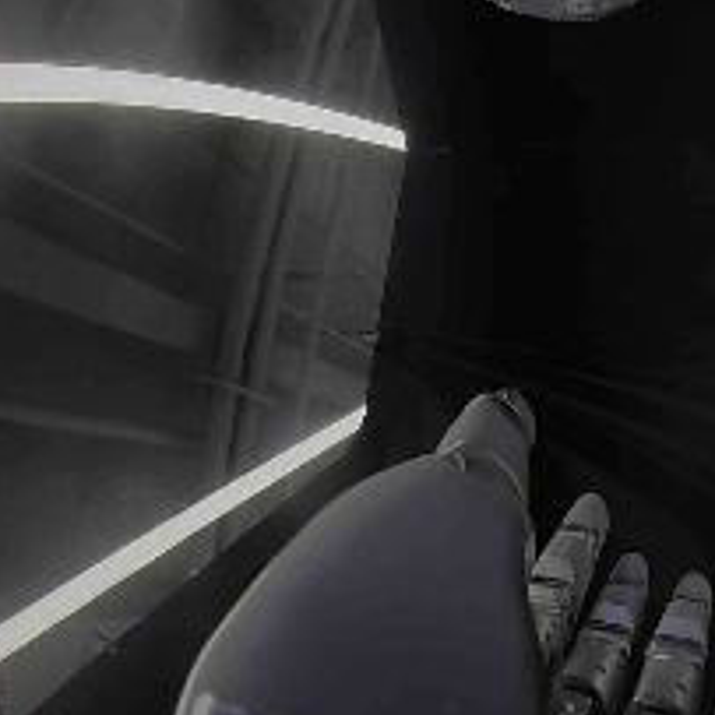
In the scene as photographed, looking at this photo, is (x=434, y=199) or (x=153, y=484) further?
(x=153, y=484)

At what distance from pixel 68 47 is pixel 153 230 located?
80.5 centimetres

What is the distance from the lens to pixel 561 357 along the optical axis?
4.261 feet

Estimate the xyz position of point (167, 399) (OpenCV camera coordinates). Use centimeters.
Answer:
(-100.3, 16.0, 243.6)

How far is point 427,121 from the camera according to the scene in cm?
164.9

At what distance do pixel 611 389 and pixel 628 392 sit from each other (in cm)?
5.2

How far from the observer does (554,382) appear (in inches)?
51.53

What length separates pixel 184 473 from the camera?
252.9 centimetres

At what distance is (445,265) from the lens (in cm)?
158.1

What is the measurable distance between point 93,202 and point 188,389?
3.015ft

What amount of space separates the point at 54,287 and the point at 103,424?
1.909 feet

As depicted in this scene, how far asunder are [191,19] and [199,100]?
3.329ft

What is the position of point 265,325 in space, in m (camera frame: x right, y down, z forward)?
(-0.449, -0.127, 2.341)

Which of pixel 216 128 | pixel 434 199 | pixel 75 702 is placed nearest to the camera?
pixel 75 702

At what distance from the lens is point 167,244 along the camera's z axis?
7.578ft

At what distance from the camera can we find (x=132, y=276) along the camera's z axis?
2198mm

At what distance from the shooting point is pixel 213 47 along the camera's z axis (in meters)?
2.41

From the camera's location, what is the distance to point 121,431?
89.37 inches

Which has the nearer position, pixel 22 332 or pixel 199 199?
pixel 22 332

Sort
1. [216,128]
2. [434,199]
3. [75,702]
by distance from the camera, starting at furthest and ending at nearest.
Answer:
[216,128] > [434,199] > [75,702]

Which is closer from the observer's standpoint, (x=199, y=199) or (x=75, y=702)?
(x=75, y=702)

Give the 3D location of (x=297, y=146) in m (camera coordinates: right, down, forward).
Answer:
(-0.310, -0.835, 2.311)

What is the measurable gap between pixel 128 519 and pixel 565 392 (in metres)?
2.19
